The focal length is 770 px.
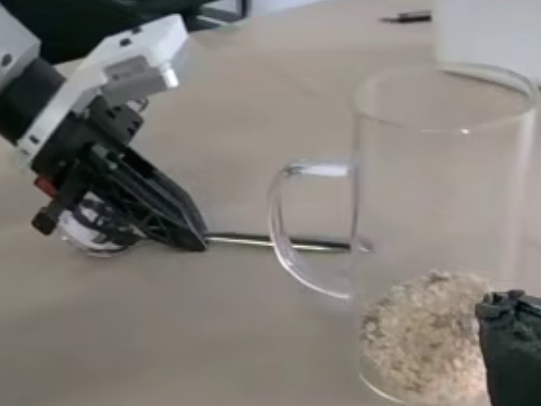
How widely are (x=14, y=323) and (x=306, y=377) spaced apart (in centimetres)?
15.0

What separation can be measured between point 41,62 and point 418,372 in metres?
0.25

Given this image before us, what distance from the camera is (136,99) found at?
1.268 ft

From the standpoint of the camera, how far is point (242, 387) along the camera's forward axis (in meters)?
0.32

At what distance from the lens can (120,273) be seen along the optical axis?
40.3 cm

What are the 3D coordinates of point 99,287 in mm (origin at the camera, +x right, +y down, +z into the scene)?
(-90, 44, 393)

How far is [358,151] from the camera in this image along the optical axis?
29.2cm

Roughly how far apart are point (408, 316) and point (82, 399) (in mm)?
141

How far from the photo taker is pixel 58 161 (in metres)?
0.39

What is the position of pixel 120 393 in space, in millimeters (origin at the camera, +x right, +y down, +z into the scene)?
(-64, 83, 320)

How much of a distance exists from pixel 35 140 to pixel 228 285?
0.12 meters

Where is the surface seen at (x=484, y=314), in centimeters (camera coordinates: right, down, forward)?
(2.7, 1.5, 10.4)

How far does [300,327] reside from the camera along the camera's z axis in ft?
1.17

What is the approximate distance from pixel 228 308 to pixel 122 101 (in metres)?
0.12

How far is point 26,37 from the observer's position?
1.299 ft

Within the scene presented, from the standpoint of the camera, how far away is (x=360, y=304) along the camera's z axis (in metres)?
0.33

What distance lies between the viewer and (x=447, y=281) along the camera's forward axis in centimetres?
30.2
